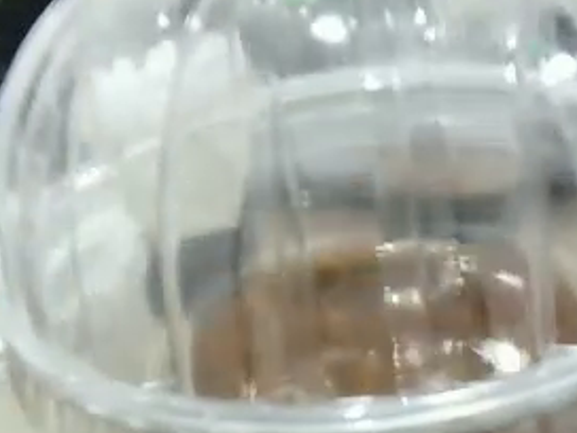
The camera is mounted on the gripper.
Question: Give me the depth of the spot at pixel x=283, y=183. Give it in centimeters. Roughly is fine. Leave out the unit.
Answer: 8

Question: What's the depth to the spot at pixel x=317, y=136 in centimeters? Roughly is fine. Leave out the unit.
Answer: 8

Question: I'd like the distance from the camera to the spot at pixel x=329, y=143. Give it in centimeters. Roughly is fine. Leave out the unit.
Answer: 8

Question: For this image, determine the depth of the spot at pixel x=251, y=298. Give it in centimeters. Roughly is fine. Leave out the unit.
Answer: 8

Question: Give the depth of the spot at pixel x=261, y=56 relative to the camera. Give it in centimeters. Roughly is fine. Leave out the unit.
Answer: 8

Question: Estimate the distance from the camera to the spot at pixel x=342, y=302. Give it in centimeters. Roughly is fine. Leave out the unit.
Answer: 8

